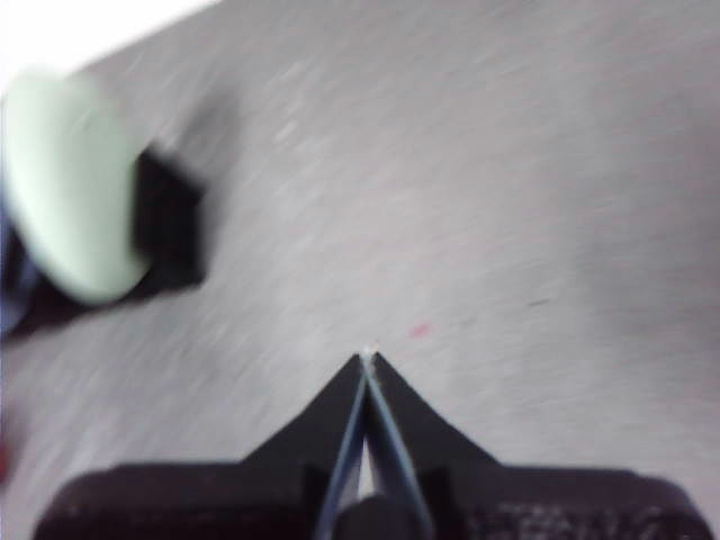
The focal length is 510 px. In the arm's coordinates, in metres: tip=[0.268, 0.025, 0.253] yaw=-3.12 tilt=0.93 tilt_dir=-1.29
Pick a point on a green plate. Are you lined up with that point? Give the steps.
Green plate: at (71, 191)
Going straight down, the gripper lands at: (486, 481)
Error right in the image ≈ -0.247 m
Error up in the image ≈ 0.178 m
Image right, in the arm's axes = (cos(yaw), sin(yaw)) = (cos(-3.12), sin(-3.12)) = (-1.000, -0.022)
Image up, in the arm's axes = (-sin(yaw), cos(yaw)) = (0.022, -1.000)
Move = error right × image right + error up × image up = -0.247 × (-1.000, -0.022) + 0.178 × (0.022, -1.000) = (0.251, -0.173) m
Goal = tip + move = (0.268, 0.025) + (0.251, -0.173) = (0.519, -0.148) m
Distance to move = √(0.251² + (-0.173)²) = 0.305 m
Lined up (within 0.02 m)? 0.305 ≥ 0.02, so no
